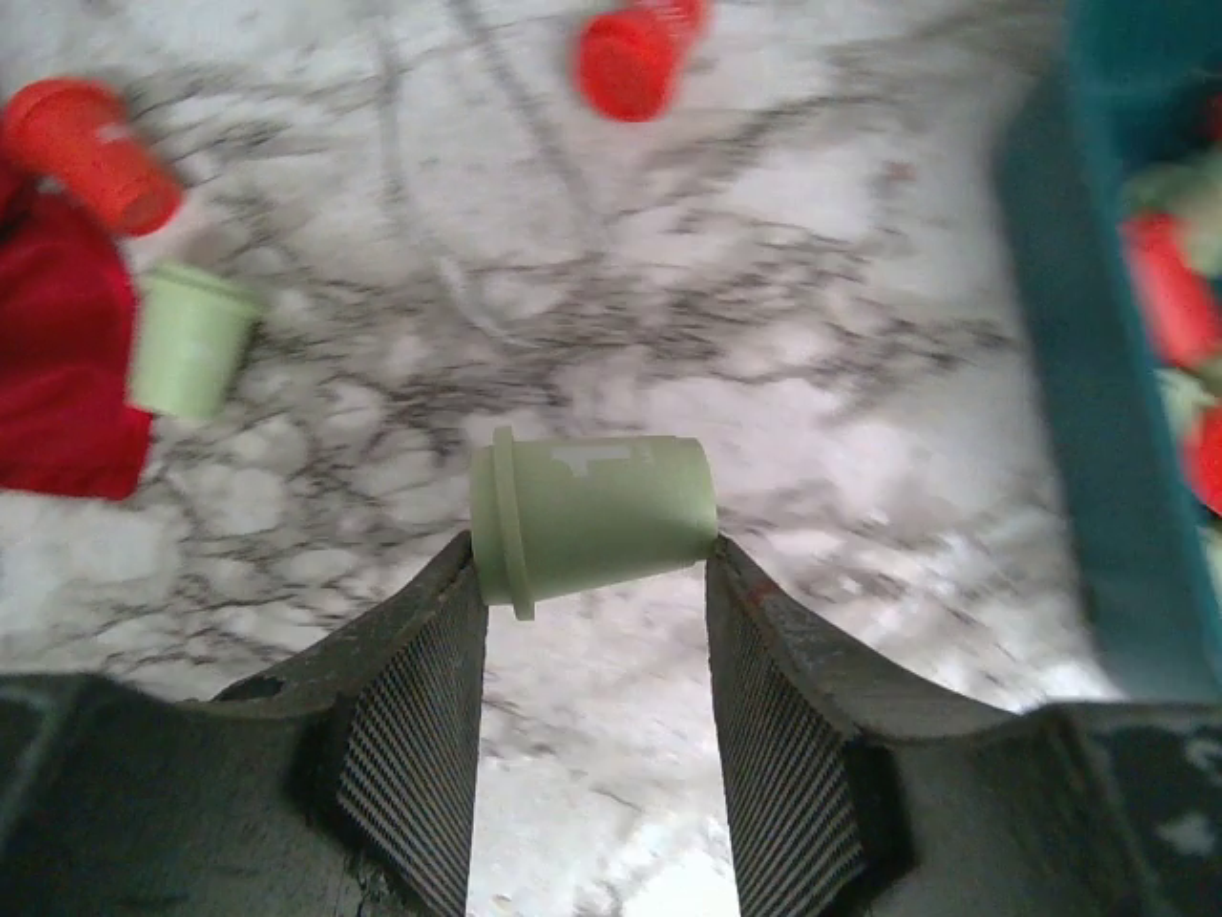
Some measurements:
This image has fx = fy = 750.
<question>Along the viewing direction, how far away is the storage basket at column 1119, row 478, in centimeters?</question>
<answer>20 centimeters</answer>
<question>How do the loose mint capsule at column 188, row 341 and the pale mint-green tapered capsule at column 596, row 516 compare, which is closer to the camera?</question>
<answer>the pale mint-green tapered capsule</answer>
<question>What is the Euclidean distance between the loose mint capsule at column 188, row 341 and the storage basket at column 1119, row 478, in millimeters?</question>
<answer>263 millimeters</answer>
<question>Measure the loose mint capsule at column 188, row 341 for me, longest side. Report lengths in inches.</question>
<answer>2 inches</answer>
